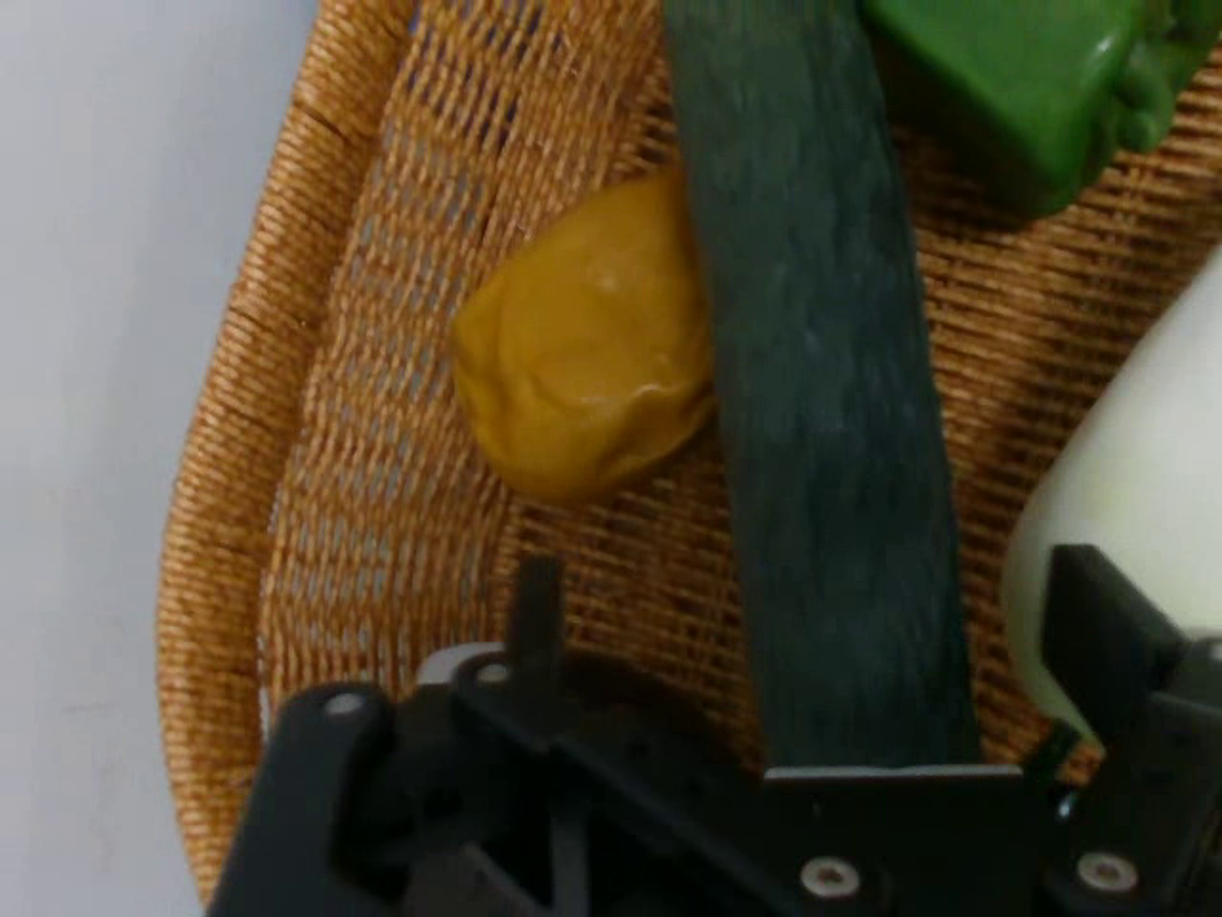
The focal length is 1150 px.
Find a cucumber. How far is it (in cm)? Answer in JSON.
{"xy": [810, 383], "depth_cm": 18.6}
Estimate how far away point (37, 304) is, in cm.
33.2
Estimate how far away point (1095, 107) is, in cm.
21.1
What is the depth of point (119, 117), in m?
0.331
